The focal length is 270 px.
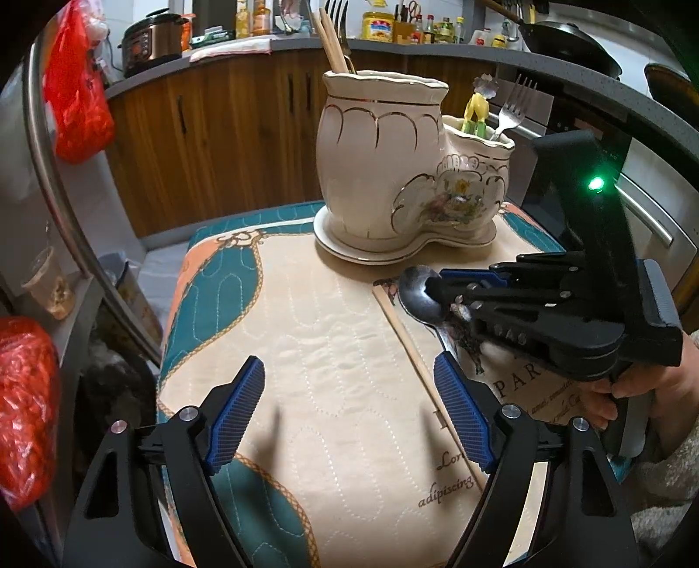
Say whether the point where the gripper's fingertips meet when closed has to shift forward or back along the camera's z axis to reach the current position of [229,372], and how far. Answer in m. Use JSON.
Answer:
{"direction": "forward", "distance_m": 0.023}

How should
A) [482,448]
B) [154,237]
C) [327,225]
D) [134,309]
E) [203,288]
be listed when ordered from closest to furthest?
[482,448] < [203,288] < [327,225] < [134,309] < [154,237]

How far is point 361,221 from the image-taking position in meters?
0.189

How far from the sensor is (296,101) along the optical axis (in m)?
0.778

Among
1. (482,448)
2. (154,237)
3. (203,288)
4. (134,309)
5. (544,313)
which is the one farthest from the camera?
(154,237)

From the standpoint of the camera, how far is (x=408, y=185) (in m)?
0.160

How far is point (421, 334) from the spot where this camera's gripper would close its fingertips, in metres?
0.073

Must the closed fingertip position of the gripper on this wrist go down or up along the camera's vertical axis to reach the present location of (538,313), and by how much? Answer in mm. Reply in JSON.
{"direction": "up", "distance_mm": 24}

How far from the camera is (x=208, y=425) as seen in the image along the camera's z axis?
0.070m

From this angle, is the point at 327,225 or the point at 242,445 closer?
the point at 242,445

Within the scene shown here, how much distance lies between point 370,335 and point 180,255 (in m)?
1.110

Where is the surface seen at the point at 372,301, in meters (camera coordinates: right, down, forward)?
(0.017, 0.010, 0.202)

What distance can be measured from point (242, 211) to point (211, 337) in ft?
3.315

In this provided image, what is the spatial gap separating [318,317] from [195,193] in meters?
1.015

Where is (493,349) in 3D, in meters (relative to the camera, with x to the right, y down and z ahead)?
(0.104, 0.044, 0.174)

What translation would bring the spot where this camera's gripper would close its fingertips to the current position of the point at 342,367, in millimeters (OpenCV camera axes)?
(-5, 14, 33)

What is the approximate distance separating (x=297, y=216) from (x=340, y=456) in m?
0.229

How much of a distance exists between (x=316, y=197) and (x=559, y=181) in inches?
44.07

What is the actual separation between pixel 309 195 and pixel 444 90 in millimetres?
1031

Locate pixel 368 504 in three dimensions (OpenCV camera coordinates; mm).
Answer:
(9, 111, 105)

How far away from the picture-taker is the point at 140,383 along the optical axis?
44.0cm

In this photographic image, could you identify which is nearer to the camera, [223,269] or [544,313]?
[544,313]

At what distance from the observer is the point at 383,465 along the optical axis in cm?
12.1

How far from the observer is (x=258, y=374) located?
11.2 centimetres

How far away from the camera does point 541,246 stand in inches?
10.41

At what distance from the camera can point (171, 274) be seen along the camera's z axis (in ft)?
3.005

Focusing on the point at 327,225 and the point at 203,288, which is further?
the point at 327,225
